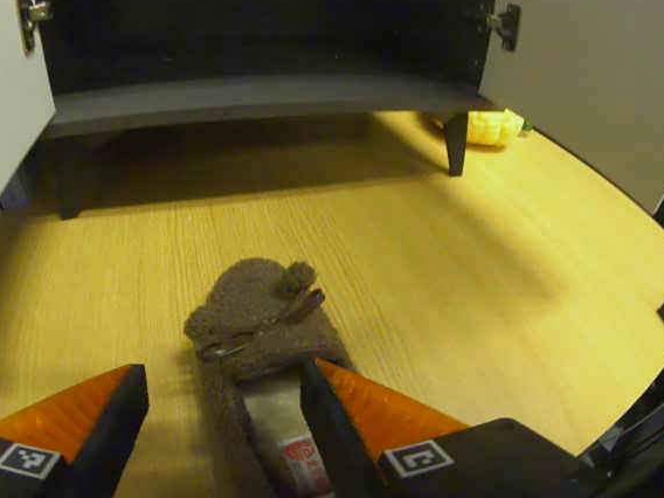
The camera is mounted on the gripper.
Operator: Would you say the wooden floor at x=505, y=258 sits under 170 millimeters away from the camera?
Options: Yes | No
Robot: No
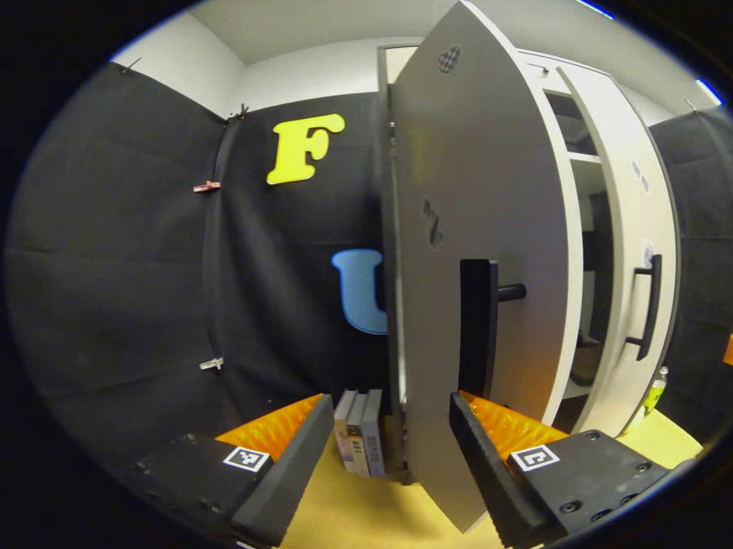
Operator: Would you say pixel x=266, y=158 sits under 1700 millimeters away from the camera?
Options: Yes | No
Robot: Yes
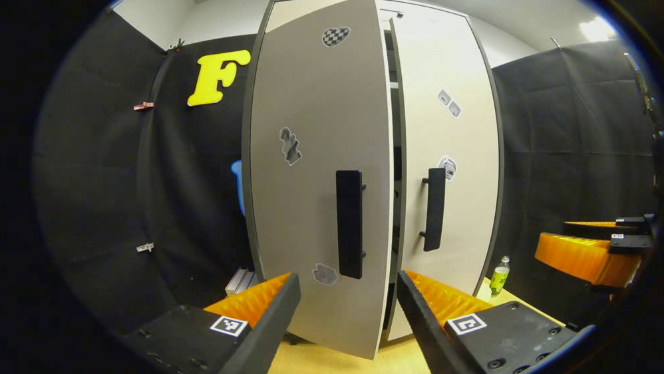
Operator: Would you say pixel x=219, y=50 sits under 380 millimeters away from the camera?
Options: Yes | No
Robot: No
